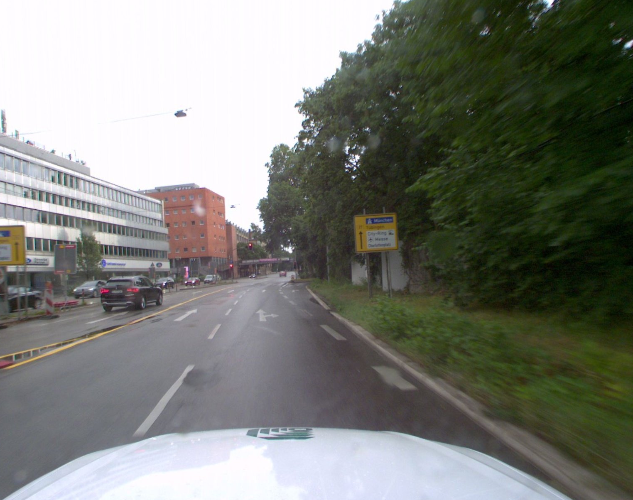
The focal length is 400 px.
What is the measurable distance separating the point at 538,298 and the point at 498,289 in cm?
114

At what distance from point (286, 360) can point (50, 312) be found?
1296cm

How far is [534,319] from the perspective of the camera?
31.4ft

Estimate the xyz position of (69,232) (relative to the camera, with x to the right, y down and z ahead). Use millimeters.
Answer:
(-33978, -2361, 51821)

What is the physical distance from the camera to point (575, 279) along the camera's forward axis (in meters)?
9.61

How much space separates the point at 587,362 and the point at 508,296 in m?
5.58

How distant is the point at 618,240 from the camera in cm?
625

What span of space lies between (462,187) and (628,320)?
364 cm

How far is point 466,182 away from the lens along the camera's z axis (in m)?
8.17

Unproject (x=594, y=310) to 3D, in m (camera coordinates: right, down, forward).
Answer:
(5.40, 1.19, 8.54)

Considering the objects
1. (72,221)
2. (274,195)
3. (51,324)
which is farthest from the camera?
(274,195)

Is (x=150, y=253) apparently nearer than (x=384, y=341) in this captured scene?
No

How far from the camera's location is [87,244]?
50.3 metres

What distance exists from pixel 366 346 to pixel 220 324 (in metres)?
5.31

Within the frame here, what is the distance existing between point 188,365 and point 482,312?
26.3 feet

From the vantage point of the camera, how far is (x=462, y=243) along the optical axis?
10654mm

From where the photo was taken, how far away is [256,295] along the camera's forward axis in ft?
96.1

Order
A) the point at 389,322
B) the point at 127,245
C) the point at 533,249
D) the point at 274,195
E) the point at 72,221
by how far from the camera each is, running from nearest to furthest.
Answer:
the point at 389,322 < the point at 533,249 < the point at 72,221 < the point at 127,245 < the point at 274,195

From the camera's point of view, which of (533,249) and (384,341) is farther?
(533,249)

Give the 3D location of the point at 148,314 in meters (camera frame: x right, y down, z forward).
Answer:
(-6.70, 2.52, 15.11)

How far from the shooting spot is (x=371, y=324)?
10202 millimetres

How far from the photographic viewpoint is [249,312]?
16381 mm
